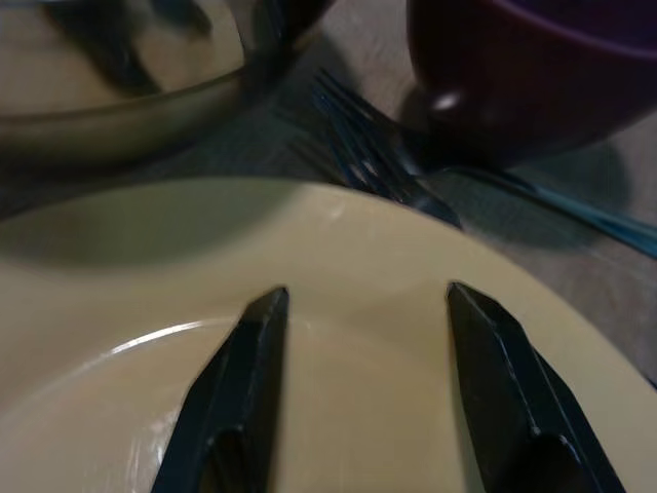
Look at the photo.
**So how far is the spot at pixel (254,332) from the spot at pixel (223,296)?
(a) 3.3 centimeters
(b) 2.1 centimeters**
b

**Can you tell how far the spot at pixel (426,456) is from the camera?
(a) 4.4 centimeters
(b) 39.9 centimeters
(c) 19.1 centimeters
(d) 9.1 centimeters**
d

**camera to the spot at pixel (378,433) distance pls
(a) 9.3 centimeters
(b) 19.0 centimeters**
a

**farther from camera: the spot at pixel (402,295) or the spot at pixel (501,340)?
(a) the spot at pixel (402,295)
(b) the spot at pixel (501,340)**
a

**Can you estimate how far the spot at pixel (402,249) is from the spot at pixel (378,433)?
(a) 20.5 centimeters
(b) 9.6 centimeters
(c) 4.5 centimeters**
c

